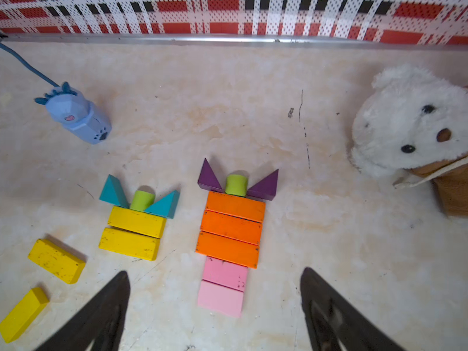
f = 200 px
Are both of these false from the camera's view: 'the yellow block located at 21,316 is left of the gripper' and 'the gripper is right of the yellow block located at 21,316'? no
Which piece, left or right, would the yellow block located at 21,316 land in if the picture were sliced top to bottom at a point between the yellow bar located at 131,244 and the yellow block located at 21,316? left
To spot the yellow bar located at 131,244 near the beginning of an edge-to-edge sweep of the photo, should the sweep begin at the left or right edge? left
